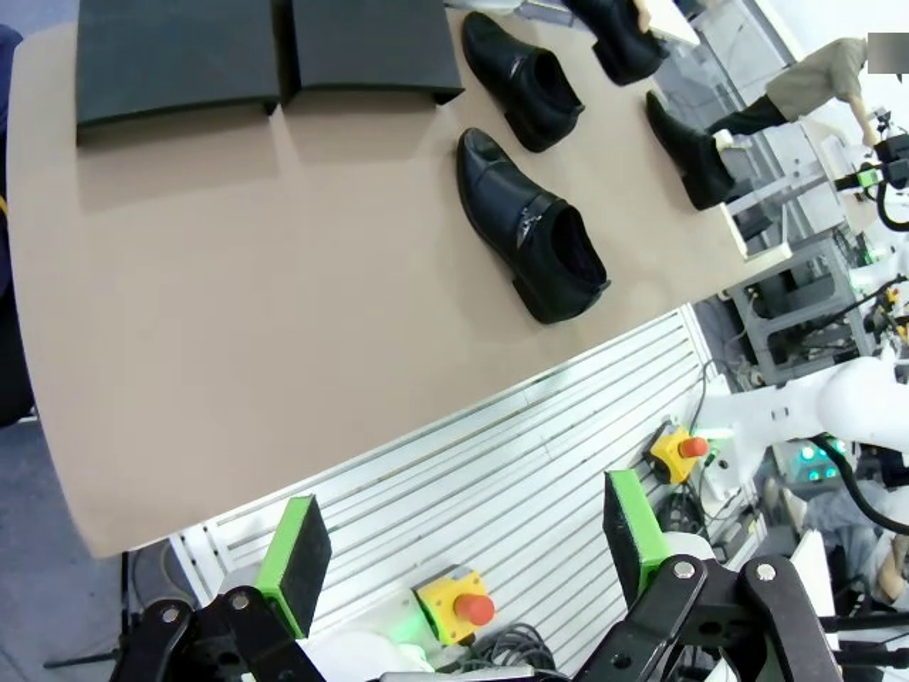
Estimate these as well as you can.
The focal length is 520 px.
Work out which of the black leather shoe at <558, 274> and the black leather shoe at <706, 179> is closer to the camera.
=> The black leather shoe at <558, 274>
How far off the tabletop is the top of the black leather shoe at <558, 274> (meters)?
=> Approximately 0.091m
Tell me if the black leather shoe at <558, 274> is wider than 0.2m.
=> No
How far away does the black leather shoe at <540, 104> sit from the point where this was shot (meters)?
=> Approximately 0.650m
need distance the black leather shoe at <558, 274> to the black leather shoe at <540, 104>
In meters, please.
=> Approximately 0.262m
